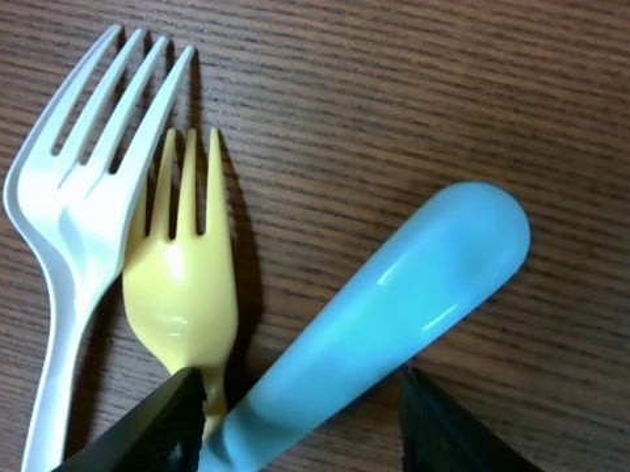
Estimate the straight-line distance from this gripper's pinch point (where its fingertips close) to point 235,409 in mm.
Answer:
17

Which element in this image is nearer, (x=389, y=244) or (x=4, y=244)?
(x=389, y=244)

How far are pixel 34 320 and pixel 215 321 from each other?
56 millimetres

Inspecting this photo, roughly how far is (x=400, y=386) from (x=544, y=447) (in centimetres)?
3.5

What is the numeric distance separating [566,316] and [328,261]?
0.052m

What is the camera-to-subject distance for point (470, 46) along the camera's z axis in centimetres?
8.8

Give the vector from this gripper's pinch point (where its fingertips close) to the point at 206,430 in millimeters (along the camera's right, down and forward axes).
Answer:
(-22, 11, 3)

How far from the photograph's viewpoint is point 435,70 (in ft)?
0.296

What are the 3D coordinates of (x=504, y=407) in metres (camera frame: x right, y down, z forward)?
(0.043, 0.039, 0.097)

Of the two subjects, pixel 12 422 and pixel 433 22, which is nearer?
pixel 433 22

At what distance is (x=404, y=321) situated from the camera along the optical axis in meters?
0.083

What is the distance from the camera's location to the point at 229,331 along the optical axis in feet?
0.311

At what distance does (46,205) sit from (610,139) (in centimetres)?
12.0

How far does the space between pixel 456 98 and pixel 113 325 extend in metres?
0.098

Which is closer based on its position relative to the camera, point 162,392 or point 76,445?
point 162,392

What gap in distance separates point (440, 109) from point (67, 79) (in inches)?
3.27

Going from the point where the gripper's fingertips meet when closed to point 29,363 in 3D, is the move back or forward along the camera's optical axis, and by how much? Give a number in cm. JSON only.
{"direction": "forward", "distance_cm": 1.8}

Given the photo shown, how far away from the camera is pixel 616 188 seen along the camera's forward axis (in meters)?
0.089

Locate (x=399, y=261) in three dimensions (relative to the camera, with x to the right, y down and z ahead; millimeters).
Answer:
(16, 5, 82)

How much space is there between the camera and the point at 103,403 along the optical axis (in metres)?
0.111

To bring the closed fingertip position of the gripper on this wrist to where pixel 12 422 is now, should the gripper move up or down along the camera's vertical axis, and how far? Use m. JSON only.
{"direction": "down", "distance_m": 0.019}

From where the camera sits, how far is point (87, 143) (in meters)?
0.095

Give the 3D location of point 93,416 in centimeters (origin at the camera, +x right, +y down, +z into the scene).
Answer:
(-5.9, 4.8, 11.1)

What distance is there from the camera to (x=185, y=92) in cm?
9.7

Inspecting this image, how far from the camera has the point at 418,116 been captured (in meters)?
0.092
